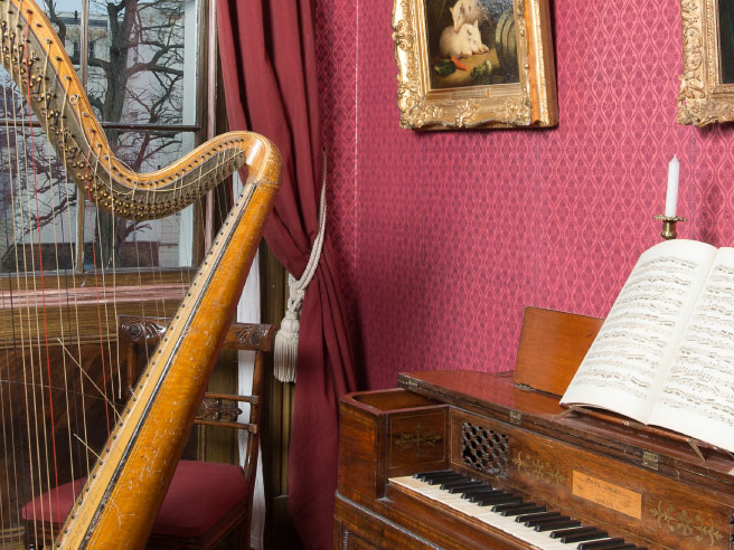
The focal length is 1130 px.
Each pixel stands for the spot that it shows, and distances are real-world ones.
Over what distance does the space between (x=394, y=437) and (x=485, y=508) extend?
12.0 inches

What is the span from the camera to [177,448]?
219 cm

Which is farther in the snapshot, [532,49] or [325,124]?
[325,124]

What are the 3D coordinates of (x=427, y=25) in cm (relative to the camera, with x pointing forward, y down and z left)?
(311, -69, -17)

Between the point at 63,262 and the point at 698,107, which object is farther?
the point at 63,262

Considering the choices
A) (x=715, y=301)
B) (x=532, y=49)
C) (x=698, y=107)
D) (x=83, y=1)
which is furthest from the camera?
(x=83, y=1)

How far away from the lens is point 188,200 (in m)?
2.22

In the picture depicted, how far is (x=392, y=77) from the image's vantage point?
3.39 m

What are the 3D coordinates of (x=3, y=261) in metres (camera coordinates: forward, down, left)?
(3.21, -0.04, 1.02)

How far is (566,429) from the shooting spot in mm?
2029

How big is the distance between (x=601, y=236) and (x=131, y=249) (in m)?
1.50

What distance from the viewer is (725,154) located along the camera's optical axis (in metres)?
2.29

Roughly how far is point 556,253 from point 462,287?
1.42 feet

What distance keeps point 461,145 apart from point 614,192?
2.14ft

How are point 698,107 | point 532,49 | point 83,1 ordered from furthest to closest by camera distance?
point 83,1 > point 532,49 > point 698,107

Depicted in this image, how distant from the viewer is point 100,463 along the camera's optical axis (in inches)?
86.3

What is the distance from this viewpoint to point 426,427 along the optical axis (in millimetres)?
2435

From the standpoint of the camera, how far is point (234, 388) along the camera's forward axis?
141 inches

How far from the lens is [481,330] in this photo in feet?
10.0

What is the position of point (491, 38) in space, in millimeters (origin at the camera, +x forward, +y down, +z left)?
(2857, -603, -318)

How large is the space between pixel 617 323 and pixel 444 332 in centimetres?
117

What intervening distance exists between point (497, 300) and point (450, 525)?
0.95 m

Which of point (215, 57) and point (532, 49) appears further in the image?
point (215, 57)
